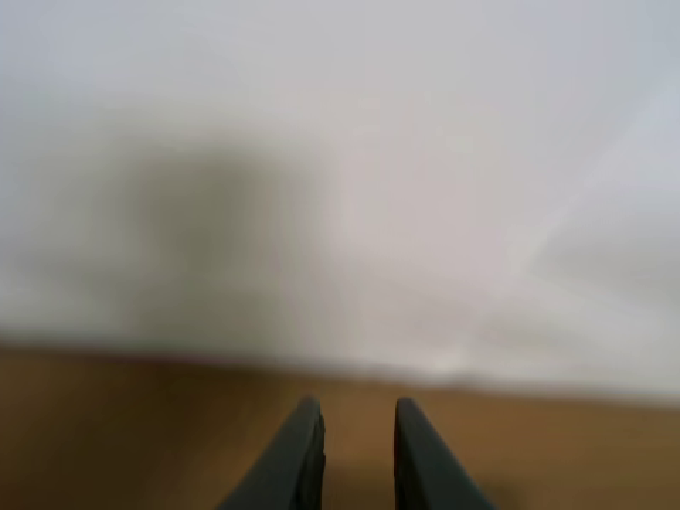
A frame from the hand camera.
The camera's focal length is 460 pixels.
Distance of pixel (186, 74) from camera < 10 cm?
Nope

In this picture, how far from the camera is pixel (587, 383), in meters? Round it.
The depth is 0.39 m.

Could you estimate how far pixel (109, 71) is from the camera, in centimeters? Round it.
It's roughly 19 cm from the lens.

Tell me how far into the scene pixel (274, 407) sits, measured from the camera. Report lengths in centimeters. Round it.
38 cm or so.

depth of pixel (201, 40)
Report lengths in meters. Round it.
It's roughly 0.18 m from the lens.

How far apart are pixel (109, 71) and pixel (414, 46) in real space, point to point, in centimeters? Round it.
~12 cm

